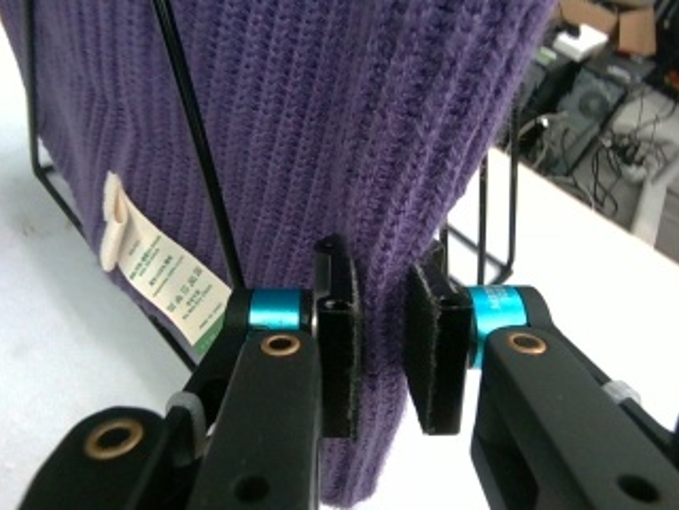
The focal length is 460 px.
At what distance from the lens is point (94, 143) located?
0.147 metres

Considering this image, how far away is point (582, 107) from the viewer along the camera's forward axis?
4.586 feet

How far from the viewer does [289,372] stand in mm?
63

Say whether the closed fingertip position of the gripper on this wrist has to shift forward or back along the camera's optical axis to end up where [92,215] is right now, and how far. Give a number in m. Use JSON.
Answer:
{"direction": "forward", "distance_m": 0.055}

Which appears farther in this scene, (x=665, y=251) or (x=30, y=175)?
(x=665, y=251)

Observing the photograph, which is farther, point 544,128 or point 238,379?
point 544,128

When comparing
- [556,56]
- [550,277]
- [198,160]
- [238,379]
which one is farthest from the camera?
[556,56]

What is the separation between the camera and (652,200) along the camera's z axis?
146.6cm

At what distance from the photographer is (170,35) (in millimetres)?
91

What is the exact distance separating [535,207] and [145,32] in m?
0.268

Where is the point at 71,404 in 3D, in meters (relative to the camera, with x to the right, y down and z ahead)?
(-0.094, 0.052, 0.158)

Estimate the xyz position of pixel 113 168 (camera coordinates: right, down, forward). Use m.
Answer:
(-0.071, -0.027, 0.142)

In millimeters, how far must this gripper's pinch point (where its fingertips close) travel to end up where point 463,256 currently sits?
149

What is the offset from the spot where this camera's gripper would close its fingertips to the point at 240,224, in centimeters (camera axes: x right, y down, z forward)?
(-3.1, -1.4, 0.4)

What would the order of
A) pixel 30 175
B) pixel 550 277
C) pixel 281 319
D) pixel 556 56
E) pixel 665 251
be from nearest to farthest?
pixel 281 319 → pixel 30 175 → pixel 550 277 → pixel 556 56 → pixel 665 251

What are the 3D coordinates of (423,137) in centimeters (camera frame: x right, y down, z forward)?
(1.3, -1.9, 7.3)

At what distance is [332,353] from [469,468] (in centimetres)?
12.3

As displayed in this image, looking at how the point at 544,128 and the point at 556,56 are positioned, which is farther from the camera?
the point at 544,128

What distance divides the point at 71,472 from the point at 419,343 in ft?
0.187

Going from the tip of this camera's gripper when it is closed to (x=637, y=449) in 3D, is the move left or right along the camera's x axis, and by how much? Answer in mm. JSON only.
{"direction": "right", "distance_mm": 26}

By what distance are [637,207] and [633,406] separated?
175.9 cm

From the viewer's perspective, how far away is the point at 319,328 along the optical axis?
0.080 meters

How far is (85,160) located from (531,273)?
8.63 inches

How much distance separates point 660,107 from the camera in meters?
2.153

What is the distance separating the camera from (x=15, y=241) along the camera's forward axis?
196mm

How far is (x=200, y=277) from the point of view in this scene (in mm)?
137

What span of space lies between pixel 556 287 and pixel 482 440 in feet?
0.653
